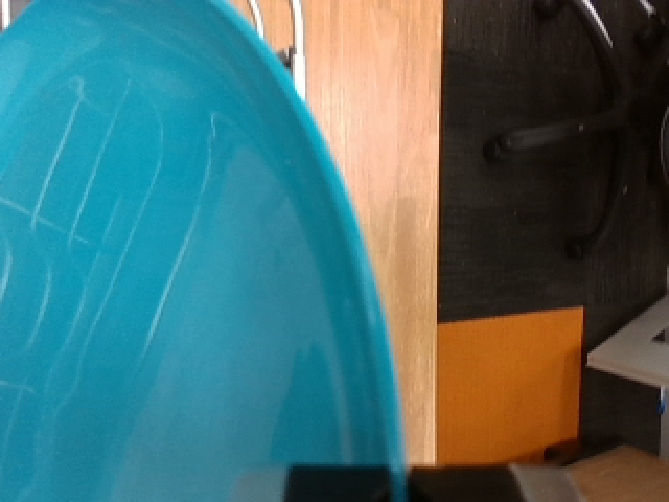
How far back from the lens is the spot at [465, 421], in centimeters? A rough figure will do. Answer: About 146cm
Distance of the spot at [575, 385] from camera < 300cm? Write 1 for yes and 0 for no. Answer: 1
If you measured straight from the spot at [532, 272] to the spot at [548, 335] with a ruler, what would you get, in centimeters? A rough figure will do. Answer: About 17cm
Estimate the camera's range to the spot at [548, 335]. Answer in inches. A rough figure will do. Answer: About 61in
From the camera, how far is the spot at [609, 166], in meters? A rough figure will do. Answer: About 1.60m
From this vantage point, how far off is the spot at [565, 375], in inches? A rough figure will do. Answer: About 63in
